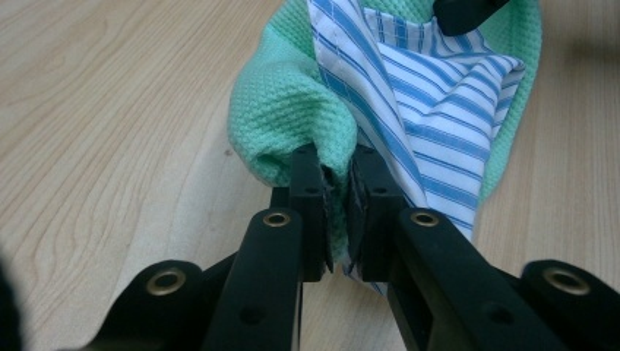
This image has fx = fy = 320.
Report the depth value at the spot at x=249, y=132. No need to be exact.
0.11 m
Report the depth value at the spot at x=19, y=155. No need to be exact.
0.15 m
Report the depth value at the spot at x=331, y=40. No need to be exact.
0.09 m
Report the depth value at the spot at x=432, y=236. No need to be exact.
0.07 m
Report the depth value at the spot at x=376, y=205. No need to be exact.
0.08 m
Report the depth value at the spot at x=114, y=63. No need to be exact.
0.19 m
